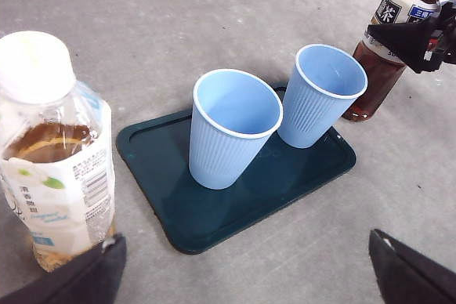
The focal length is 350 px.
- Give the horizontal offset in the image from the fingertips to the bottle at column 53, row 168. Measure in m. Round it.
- 0.10m to the left
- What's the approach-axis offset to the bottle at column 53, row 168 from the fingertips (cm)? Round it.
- around 6cm
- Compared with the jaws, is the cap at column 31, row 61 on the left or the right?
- left
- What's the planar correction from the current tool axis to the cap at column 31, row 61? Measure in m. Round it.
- 0.09m to the left, then 0.06m up
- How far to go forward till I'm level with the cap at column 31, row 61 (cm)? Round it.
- around 5cm
